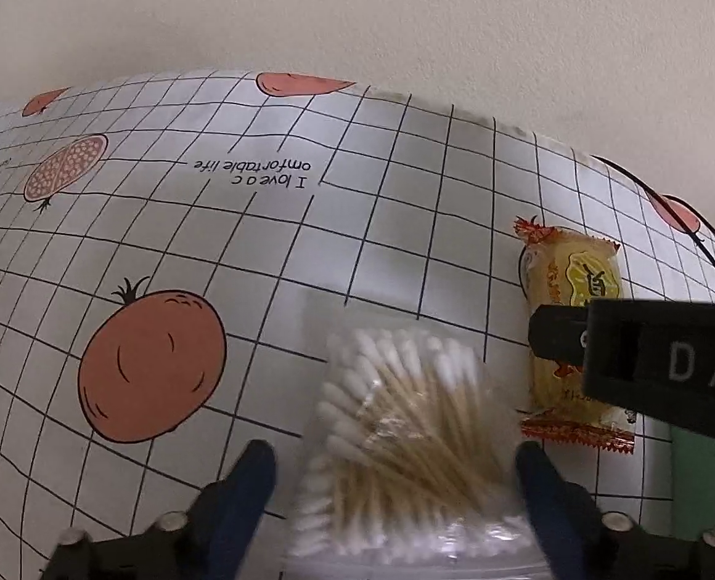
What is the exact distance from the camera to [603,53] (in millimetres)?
194

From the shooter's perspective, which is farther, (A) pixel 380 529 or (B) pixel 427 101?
(B) pixel 427 101

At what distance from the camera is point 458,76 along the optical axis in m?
0.257

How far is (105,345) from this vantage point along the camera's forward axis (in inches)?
5.30

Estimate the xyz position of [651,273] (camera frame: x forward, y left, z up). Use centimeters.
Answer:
(17.7, -17.4, 1.7)

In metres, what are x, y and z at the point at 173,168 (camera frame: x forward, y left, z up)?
(0.188, 0.103, 0.071)

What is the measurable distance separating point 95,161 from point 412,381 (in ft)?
0.776

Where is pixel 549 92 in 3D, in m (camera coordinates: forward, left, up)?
(0.241, -0.144, 0.162)

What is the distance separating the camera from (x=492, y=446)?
0.096 meters

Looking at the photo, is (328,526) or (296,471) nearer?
(328,526)

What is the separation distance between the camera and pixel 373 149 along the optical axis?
0.658 feet

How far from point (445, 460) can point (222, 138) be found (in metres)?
0.203

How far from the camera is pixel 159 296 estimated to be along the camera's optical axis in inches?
5.81

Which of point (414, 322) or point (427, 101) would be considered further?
point (427, 101)

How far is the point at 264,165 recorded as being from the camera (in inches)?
7.44

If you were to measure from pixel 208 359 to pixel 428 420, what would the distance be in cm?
8.5

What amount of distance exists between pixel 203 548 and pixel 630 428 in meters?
0.152

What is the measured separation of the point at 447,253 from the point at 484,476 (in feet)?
0.333

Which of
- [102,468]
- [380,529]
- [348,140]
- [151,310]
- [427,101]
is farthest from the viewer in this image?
[427,101]

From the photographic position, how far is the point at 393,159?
0.197 metres

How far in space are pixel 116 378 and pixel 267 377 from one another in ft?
0.215

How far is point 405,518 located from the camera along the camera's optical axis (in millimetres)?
89

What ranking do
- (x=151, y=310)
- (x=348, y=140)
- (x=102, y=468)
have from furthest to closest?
(x=348, y=140)
(x=151, y=310)
(x=102, y=468)
